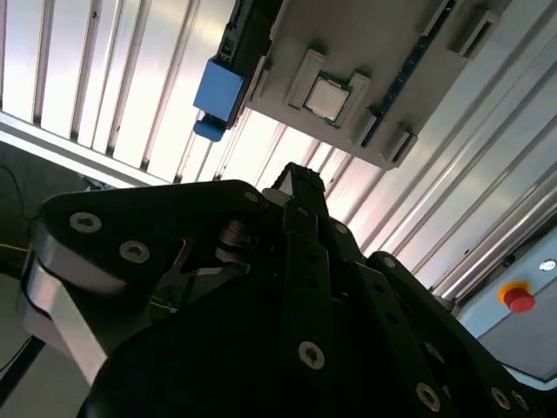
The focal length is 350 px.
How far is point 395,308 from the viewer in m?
0.088

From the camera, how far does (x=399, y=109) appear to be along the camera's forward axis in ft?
1.099

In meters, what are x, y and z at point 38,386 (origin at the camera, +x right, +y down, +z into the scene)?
(-0.803, 0.603, 1.151)

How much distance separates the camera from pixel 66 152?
390 millimetres

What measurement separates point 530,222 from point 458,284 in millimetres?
116

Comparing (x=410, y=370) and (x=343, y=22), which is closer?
(x=410, y=370)

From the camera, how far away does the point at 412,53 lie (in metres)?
0.305

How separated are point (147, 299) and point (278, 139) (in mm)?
309

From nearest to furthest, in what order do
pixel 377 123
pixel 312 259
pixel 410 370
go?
pixel 410 370 → pixel 312 259 → pixel 377 123

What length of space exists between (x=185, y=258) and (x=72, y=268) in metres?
0.034

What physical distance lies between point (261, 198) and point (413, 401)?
0.072 metres

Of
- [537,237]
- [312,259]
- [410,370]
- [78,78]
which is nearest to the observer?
[410,370]

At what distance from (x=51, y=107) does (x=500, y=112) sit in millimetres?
461

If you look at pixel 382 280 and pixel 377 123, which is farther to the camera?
pixel 377 123

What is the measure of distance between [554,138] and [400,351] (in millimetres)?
391

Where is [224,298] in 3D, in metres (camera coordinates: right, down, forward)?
(-0.012, 0.020, 0.077)

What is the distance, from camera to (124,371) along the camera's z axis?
54mm

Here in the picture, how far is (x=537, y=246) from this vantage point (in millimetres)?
382

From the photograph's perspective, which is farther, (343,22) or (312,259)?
(343,22)

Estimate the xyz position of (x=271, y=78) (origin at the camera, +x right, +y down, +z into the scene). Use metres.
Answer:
(-0.005, -0.121, 0.325)

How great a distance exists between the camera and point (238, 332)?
0.230ft

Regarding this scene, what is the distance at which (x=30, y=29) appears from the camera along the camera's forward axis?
32.2cm

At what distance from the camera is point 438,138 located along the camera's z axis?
356mm
